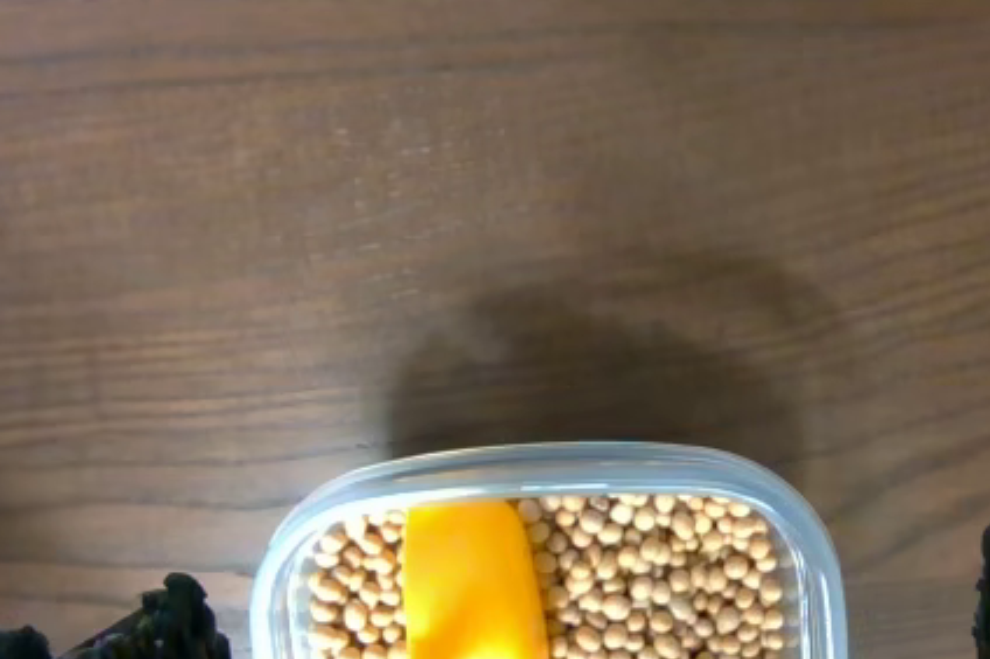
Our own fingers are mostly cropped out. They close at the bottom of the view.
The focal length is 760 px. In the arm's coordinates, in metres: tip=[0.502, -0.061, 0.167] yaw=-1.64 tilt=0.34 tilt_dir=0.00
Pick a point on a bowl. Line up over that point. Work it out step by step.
Bowl: at (503, 473)
Where the gripper would land: (583, 450)
Error right in the image ≈ -0.022 m
Error up in the image ≈ -0.006 m
Image right, in the arm's axes = (cos(yaw), sin(yaw)) = (cos(-1.64), sin(-1.64)) = (-0.069, -0.998)
Image up, in the arm's axes = (-sin(yaw), cos(yaw)) = (0.998, -0.069)
Move = error right × image right + error up × image up = -0.022 × (-0.069, -0.998) + (-0.006) × (0.998, -0.069) = (-0.004, 0.022) m
Target = tip + move = (0.502, -0.061) + (-0.004, 0.022) = (0.498, -0.039) m
Distance to move = √((-0.004)² + 0.022²) = 0.022 m
Lined up to begin with (within 0.02 m)? 0.022 ≥ 0.02, so no
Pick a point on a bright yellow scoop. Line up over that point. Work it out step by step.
Bright yellow scoop: at (472, 604)
Where the gripper would land: (583, 450)
Error right in the image ≈ -0.028 m
Error up in the image ≈ -0.038 m
Image right, in the arm's axes = (cos(yaw), sin(yaw)) = (cos(-1.64), sin(-1.64)) = (-0.069, -0.998)
Image up, in the arm's axes = (-sin(yaw), cos(yaw)) = (0.998, -0.069)
Move = error right × image right + error up × image up = -0.028 × (-0.069, -0.998) + (-0.038) × (0.998, -0.069) = (-0.036, 0.031) m
Target = tip + move = (0.502, -0.061) + (-0.036, 0.031) = (0.466, -0.030) m
Distance to move = √((-0.036)² + 0.031²) = 0.048 m
Lined up to begin with (within 0.02 m)? 0.048 ≥ 0.02, so no
